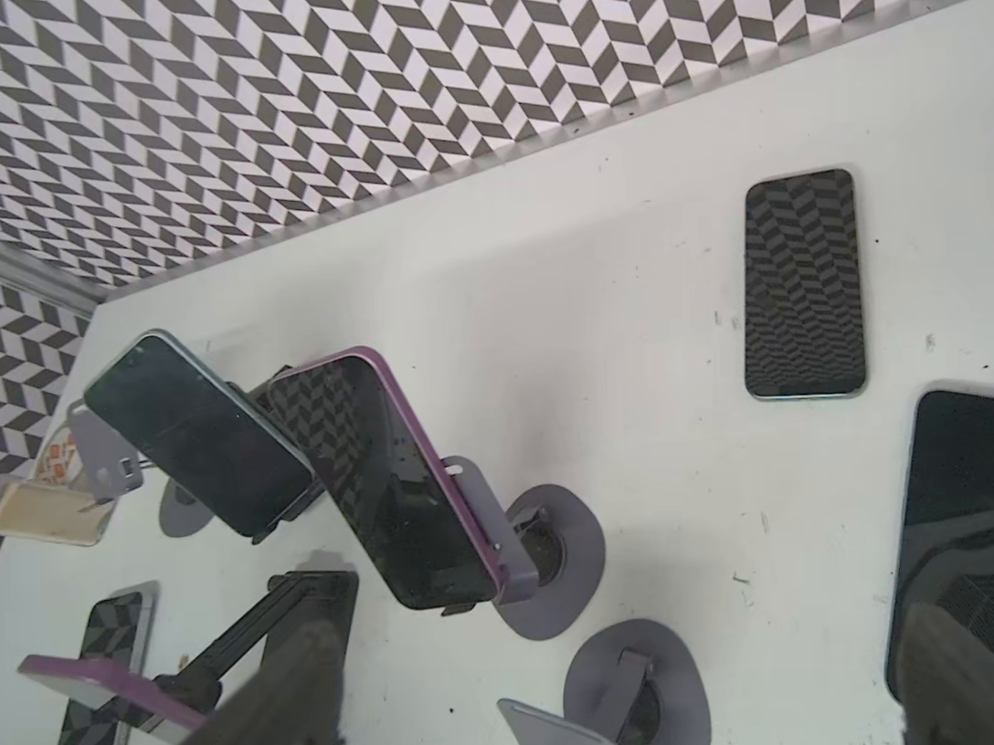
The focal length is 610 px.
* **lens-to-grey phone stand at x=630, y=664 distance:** 33.2 cm
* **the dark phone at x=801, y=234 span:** 14.3 cm
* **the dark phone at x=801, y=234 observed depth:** 39.9 cm
